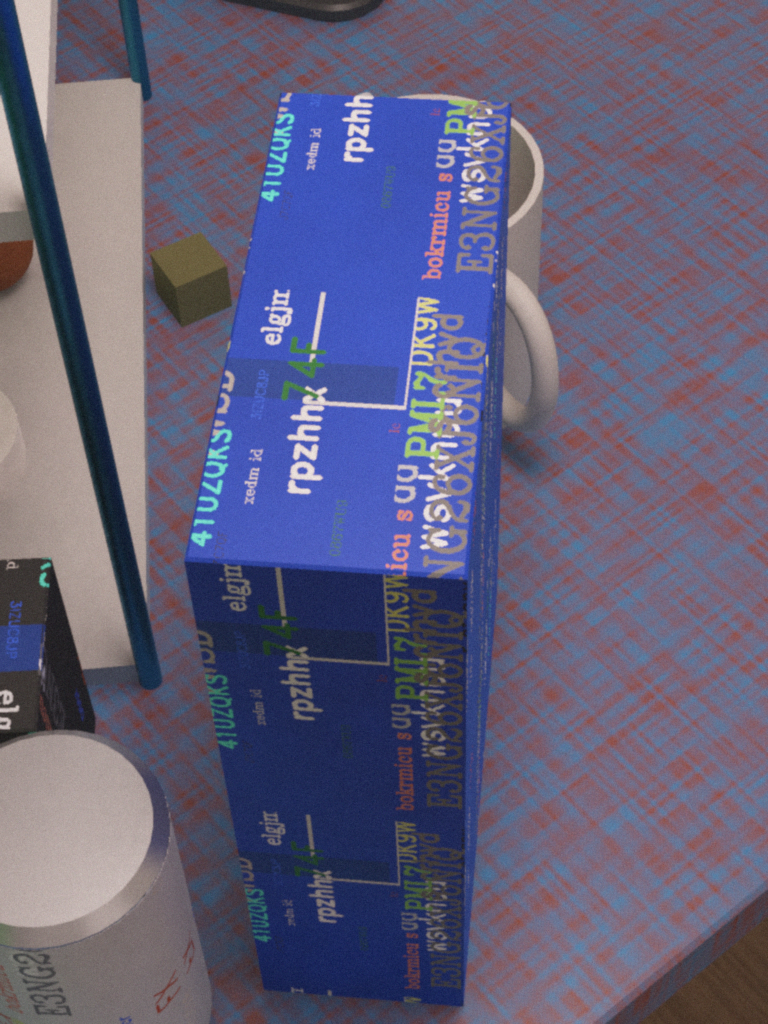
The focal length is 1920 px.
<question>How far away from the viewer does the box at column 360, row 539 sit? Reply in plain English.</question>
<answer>43.4 cm, roughly.</answer>
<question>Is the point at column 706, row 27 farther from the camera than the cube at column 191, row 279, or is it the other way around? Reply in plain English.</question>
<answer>The point at column 706, row 27 is farther.</answer>
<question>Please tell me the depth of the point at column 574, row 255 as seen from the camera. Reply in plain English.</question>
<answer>Approximately 81.4 cm.</answer>
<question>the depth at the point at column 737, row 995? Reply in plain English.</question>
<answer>It's about 159.0 cm away.</answer>
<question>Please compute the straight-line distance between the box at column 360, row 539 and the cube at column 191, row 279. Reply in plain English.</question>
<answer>Around 36.7 cm, point to point.</answer>
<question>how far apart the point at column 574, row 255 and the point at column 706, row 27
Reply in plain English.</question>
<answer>I get 16.6 cm.</answer>
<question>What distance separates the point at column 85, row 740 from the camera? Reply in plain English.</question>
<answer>Maybe 53.1 cm.</answer>
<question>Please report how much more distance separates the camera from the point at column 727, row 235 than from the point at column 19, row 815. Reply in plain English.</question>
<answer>30.2 cm behind.</answer>
